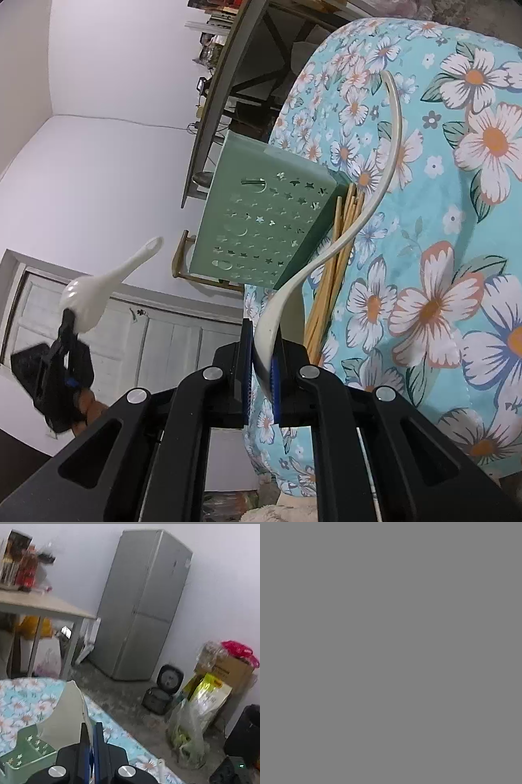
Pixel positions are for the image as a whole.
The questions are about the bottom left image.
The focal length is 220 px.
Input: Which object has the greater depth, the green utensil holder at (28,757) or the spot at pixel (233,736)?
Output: The spot at pixel (233,736)
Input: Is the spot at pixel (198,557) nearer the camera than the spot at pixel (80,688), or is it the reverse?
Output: The spot at pixel (80,688)
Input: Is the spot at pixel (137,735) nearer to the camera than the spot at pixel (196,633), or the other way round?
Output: The spot at pixel (137,735)
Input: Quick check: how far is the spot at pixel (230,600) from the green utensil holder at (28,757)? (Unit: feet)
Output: 7.5ft
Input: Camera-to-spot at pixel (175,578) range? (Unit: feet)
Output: 7.2ft
